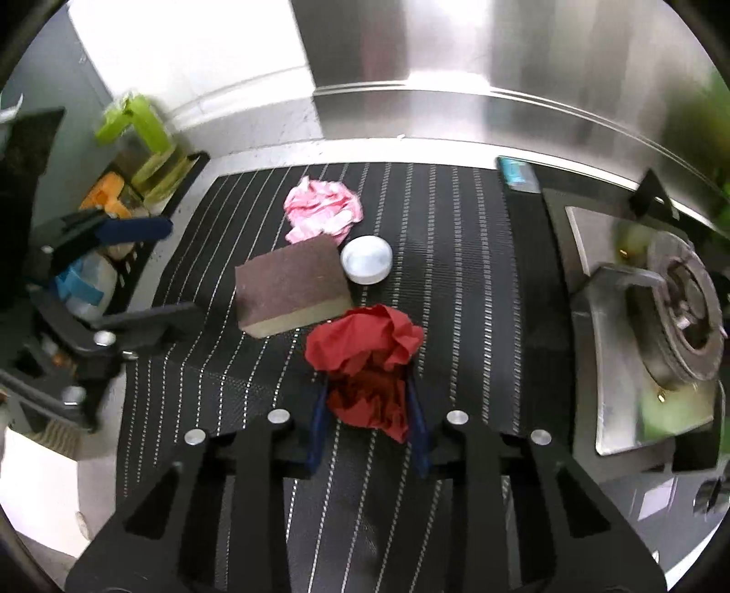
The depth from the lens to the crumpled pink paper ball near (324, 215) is 18.5cm.
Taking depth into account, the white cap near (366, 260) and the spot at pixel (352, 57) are 19.8cm apart.
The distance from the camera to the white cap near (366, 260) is 17.9cm.
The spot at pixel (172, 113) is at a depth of 24.5cm.
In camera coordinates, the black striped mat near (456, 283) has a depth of 17.7cm.
